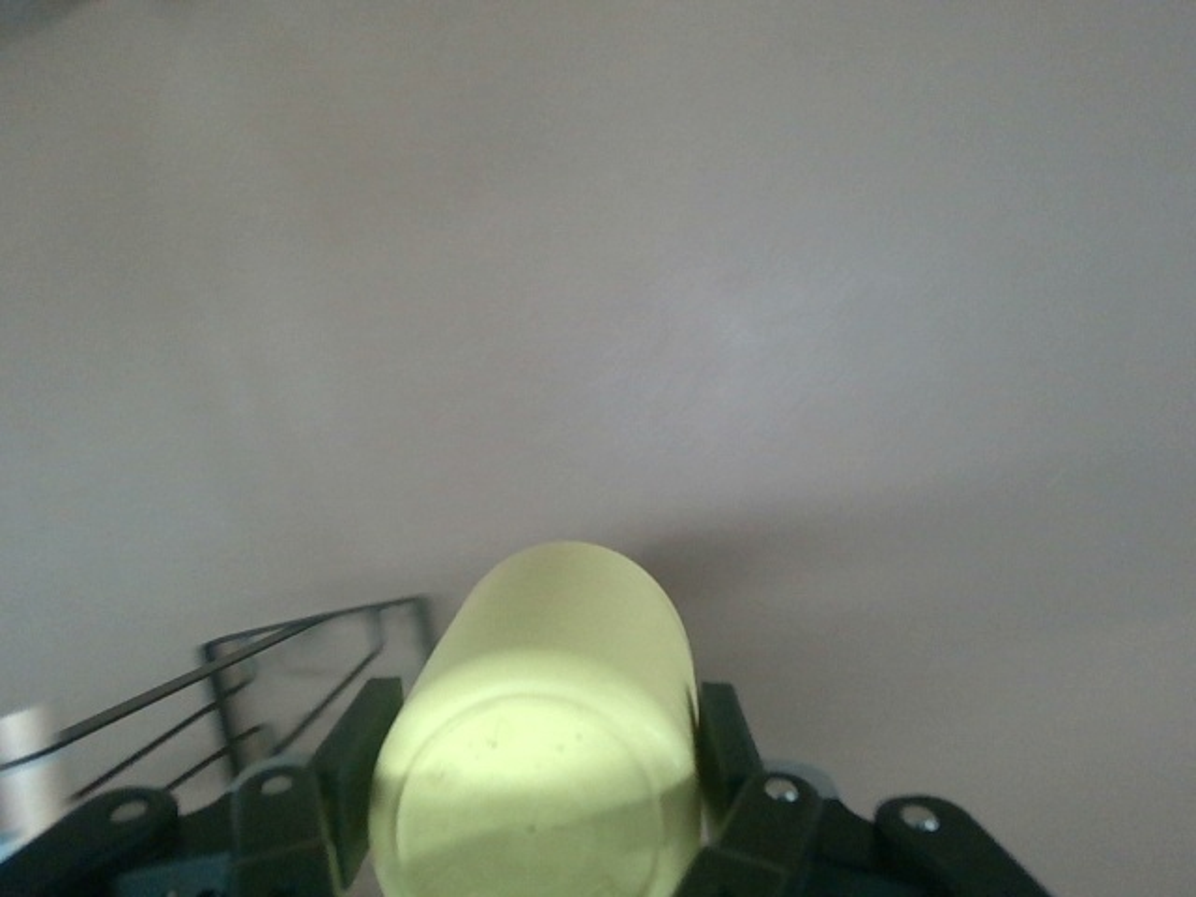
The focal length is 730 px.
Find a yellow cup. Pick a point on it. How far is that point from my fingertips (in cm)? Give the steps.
Where the fingertips would meet: pixel (555, 714), depth ≈ 16.4 cm
Yellow cup: pixel (537, 770), depth ≈ 11.5 cm
Ahead = object depth - fingertip depth = 11.5 - 16.4 = -4.9 cm
Right of the fingertips ≈ 0.0 cm
Down from the fingertips ≈ -0.9 cm
Distance = √(ahead² + right² + down²) = √((-4.9)² + 0.0² + (-0.9)²) = 5.0 cm
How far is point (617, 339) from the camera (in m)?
0.37
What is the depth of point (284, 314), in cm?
39.8
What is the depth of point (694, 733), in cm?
13.5
